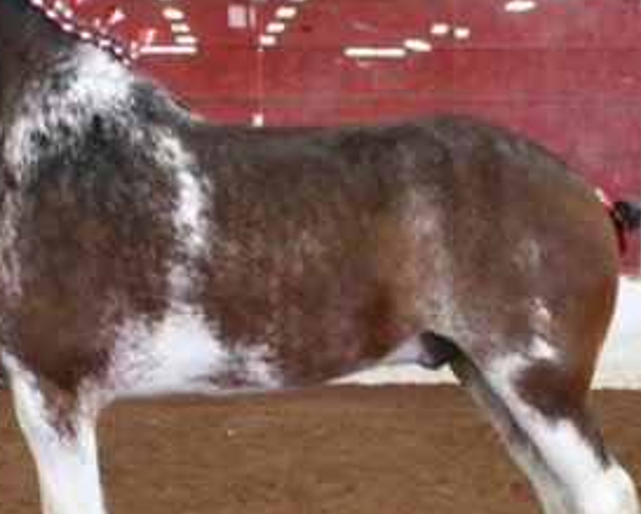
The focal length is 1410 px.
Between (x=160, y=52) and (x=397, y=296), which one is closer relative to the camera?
(x=397, y=296)

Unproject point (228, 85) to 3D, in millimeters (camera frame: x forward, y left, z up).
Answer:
(8580, 558, 1039)

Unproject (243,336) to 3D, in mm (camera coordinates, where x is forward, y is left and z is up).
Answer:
(3254, 180, -185)

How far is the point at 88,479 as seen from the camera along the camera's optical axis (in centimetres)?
326

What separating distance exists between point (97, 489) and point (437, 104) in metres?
5.89

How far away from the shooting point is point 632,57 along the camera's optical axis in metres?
9.09

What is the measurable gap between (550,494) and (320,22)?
18.5ft

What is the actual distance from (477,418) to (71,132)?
458 cm

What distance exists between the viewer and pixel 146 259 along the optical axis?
3.21 metres

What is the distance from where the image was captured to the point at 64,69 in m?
3.37

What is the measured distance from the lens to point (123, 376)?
3243mm

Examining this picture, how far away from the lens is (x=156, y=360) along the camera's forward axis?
3.24 m

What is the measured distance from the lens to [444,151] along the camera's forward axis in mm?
3423

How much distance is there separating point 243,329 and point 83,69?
0.74 meters

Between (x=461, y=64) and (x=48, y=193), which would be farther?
(x=461, y=64)

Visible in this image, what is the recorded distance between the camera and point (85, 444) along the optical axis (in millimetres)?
3244

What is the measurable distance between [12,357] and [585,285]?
136 centimetres

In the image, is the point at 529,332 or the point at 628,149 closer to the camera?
the point at 529,332

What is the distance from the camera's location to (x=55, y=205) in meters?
3.23

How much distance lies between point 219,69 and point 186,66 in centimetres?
20

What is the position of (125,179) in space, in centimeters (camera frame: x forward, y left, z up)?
(325, 45, 18)
